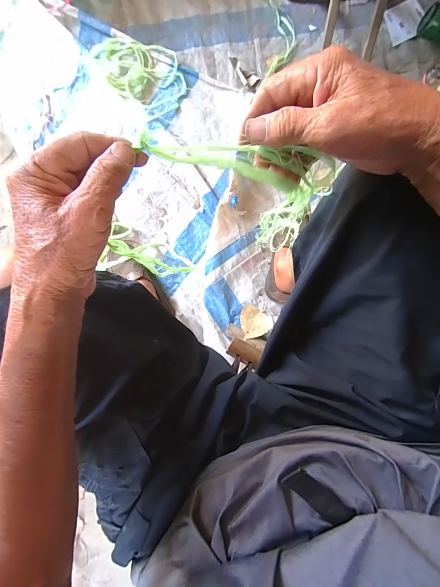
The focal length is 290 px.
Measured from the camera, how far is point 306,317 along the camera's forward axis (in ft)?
1.255

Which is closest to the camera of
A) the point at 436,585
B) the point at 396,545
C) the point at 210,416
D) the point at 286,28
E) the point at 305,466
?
the point at 436,585

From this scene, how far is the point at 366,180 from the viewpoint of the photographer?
277 mm

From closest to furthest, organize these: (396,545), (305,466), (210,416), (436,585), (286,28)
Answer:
(436,585)
(396,545)
(305,466)
(210,416)
(286,28)

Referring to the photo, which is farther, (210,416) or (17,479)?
(210,416)

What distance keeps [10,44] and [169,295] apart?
0.938 meters

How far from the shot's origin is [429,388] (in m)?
0.316

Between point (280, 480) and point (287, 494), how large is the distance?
0.022m

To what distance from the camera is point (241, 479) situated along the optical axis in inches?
11.14

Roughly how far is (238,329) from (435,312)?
51.1 centimetres

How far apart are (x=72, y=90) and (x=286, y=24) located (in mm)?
671

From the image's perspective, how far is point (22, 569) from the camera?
19.8cm

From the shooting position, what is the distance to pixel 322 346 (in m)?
0.379

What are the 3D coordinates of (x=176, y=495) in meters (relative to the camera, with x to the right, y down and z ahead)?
(-0.050, 0.232, 0.330)

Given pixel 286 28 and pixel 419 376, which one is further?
pixel 286 28

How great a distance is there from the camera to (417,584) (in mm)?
191

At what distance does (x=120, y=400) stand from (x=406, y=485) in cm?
30.2

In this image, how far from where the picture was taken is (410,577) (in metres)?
0.196

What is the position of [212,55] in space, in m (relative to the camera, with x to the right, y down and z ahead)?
(-0.021, -0.714, 0.861)

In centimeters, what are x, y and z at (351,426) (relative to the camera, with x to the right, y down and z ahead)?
(15.6, 15.7, 34.0)

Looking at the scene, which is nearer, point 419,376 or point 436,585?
point 436,585

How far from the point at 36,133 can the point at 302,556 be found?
112.5 cm

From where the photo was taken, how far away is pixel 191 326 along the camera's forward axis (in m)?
0.798
